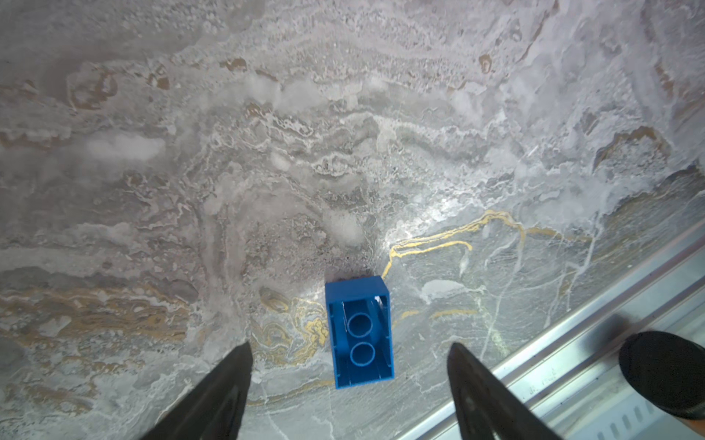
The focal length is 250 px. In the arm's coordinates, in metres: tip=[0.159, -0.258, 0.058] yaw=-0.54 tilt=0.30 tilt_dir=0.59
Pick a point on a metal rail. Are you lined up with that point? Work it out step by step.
Metal rail: at (572, 334)
Spot straight below the gripper: (339, 309)
Gap right in the picture ≈ 0.165 m
Gap up in the picture ≈ -0.042 m
Picture right, in the arm's axes = (cos(yaw), sin(yaw)) = (cos(-0.54), sin(-0.54)) = (0.858, -0.514)
Picture up, in the arm's axes = (-sin(yaw), cos(yaw)) = (0.514, 0.858)
Move = gap right × picture right + gap up × picture up = 0.165 × (0.858, -0.514) + (-0.042) × (0.514, 0.858) = (0.120, -0.121) m
Goal = tip + move = (0.159, -0.258) + (0.120, -0.121) = (0.279, -0.379) m
Distance to move = √(0.120² + (-0.121)²) = 0.170 m
Lined up (within 0.02 m)? 0.170 ≥ 0.02, so no
